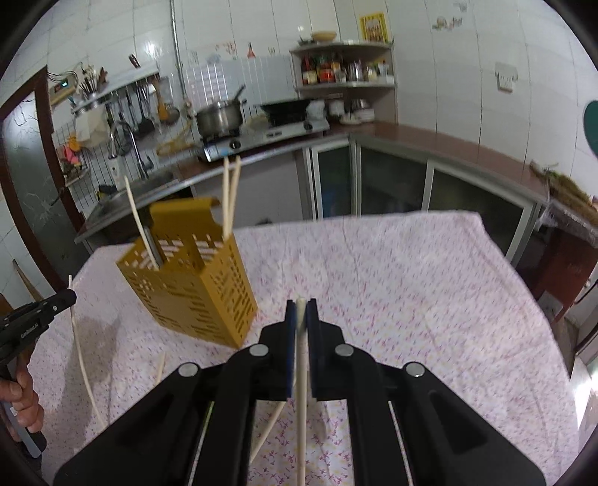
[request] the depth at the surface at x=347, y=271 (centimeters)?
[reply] Approximately 35.4 cm.
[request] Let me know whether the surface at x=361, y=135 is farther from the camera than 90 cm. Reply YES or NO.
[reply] YES.
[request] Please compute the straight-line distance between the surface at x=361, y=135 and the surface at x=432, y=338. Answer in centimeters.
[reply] Approximately 117.7 cm.
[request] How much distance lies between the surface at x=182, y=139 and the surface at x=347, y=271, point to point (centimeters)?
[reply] Approximately 137.8 cm.
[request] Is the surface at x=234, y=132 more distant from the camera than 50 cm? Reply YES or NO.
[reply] YES.
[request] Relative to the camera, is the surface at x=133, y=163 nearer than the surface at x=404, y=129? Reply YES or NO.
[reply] YES.
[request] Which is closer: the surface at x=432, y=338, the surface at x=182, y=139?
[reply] The surface at x=432, y=338.
